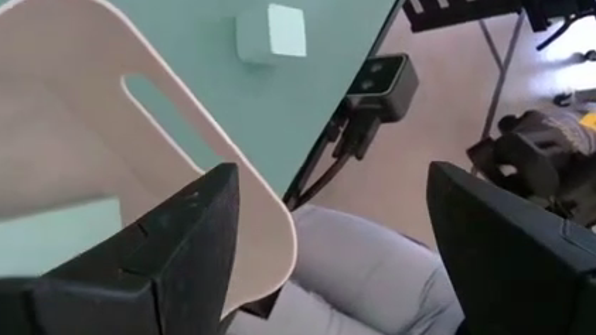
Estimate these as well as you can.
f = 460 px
In the wrist-mounted camera's picture, how far above or below the tool's aim does the teal block at pixel <34, 238> appear? Answer: 2.2 inches down.
Is the teal block at pixel <34, 238> left or right of the gripper, and by how much? Answer: 4.4 inches to the left.
How far is the teal block at pixel <34, 238> beyond where the jaws currently end, along the gripper axis? Answer: About 2.2 inches.
